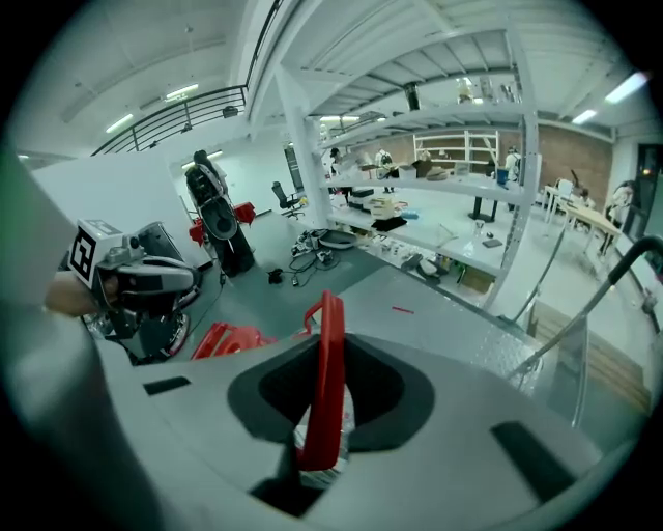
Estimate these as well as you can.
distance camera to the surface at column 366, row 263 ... 1.50 meters
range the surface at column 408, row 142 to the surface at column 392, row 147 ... 0.84 meters
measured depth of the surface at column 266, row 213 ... 5.05 meters
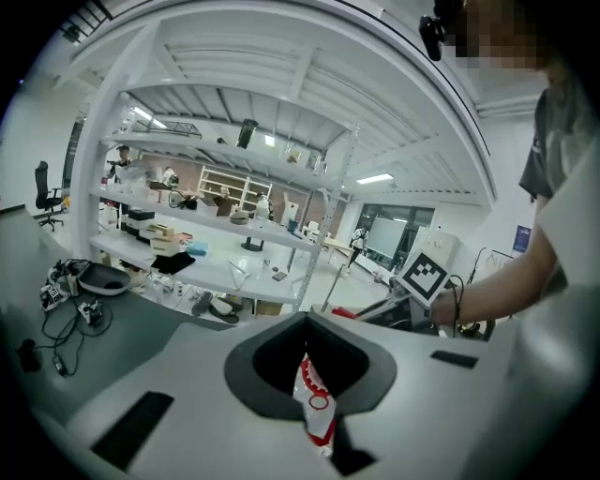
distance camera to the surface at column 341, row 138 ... 0.95 meters
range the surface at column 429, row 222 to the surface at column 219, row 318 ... 4.85 meters
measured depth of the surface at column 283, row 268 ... 1.44 meters
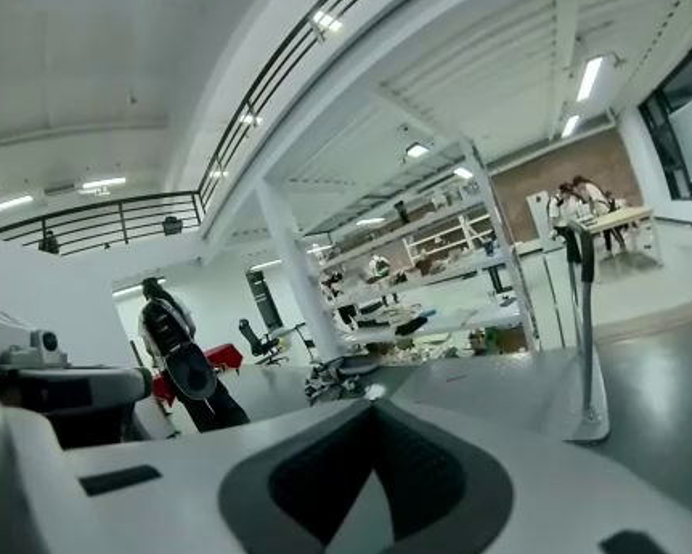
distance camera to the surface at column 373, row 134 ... 2.97 meters
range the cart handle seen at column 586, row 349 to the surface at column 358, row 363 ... 2.07 meters
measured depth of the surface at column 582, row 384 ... 0.69 meters
